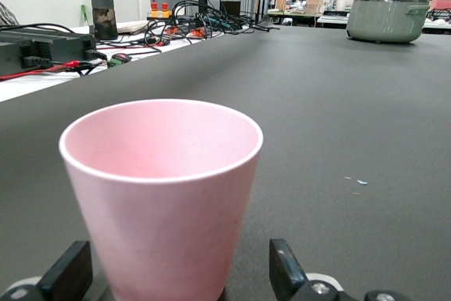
(1) Which direction, left or right, aligns the end effector with the cup @ (161,169)?
Solution: Left.
(2) For this image, determine the depth of the cup @ (161,169). In centimetres, please.
Solution: 15.6 cm.
